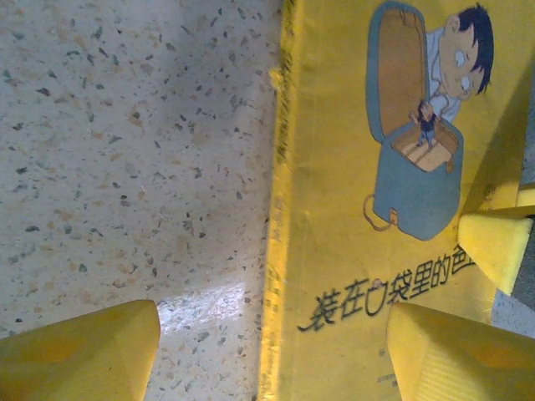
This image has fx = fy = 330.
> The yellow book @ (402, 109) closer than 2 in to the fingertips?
No.
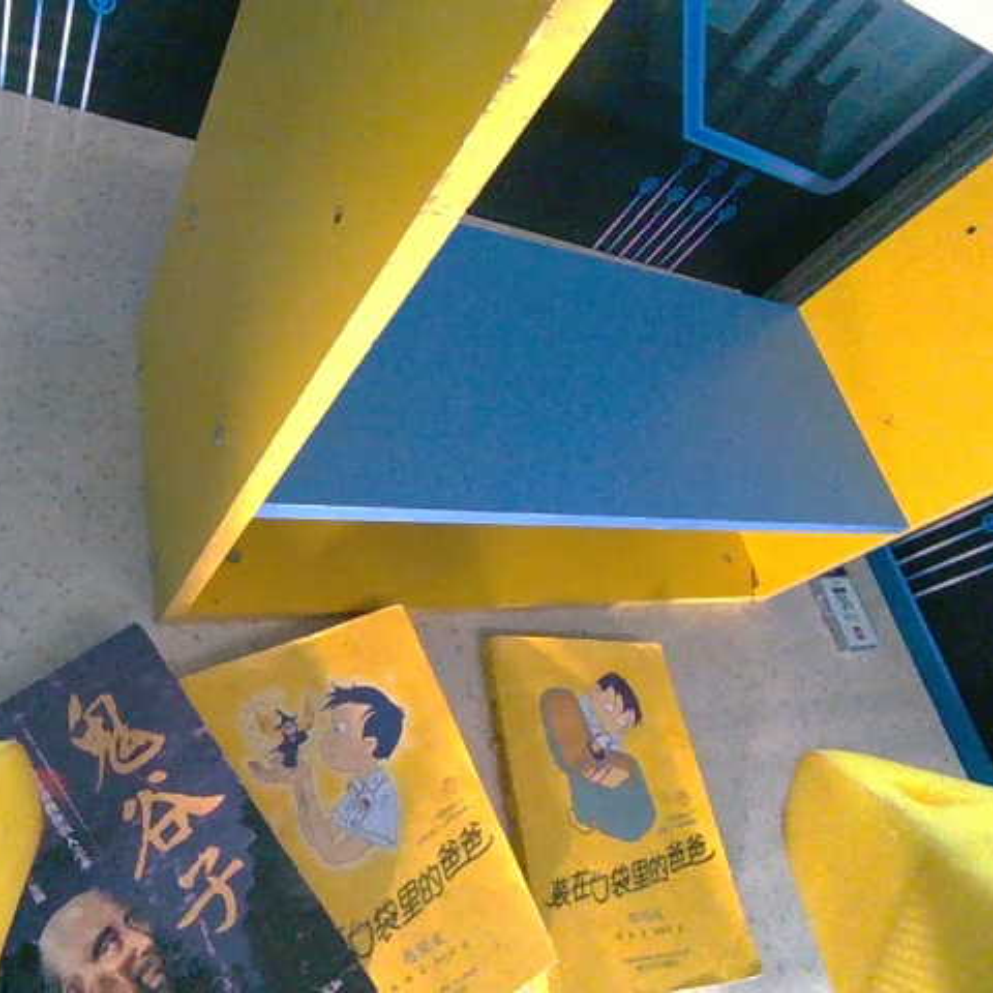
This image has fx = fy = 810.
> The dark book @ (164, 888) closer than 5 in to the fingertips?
No.
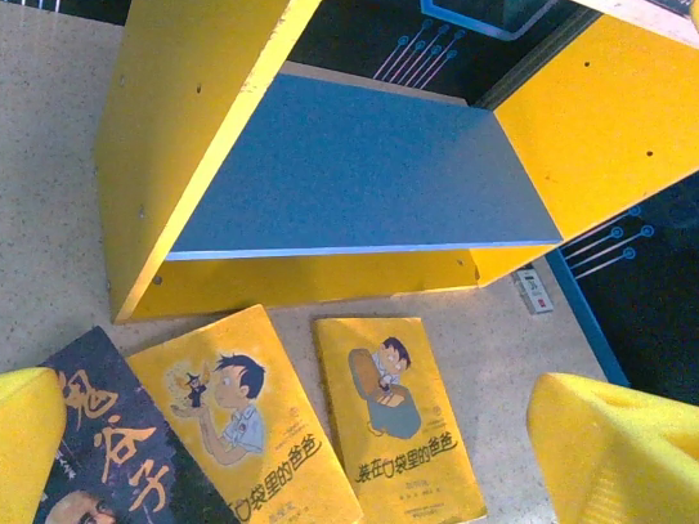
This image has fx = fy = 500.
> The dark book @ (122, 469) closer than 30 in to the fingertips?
Yes.
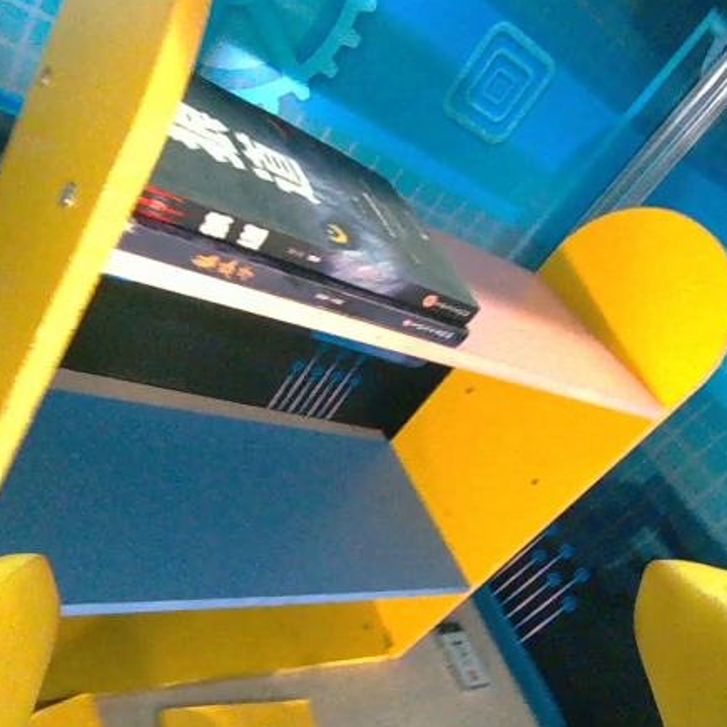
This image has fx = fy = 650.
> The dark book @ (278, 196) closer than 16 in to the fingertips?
Yes.
